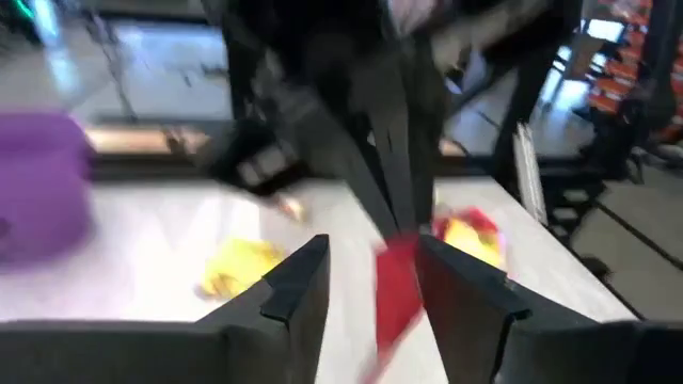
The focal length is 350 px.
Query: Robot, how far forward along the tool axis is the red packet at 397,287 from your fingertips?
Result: 8 millimetres
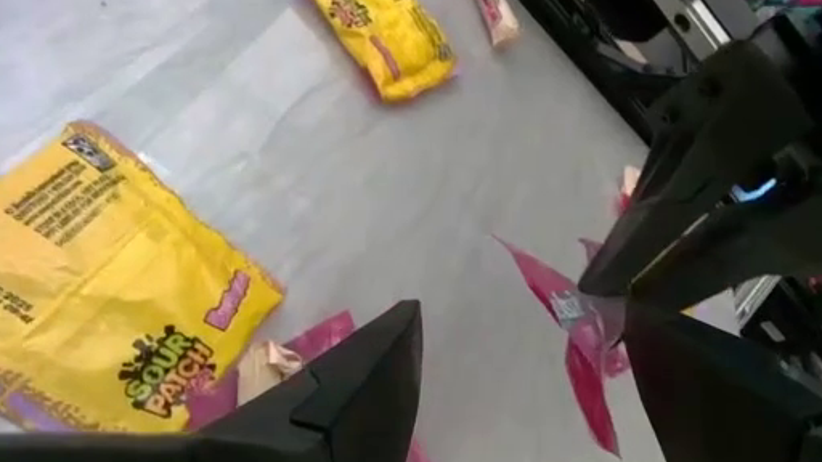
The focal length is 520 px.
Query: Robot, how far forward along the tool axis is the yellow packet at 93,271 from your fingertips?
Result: 34 millimetres
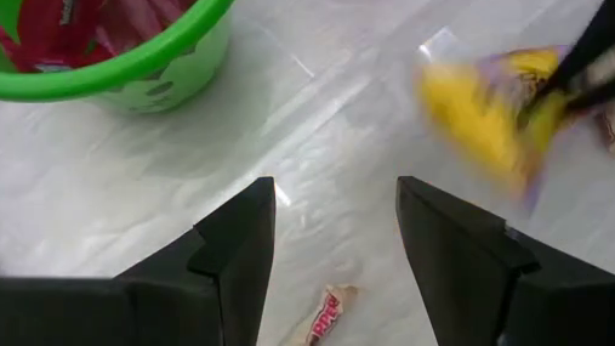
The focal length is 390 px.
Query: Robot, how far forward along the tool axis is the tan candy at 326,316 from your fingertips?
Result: 87 millimetres
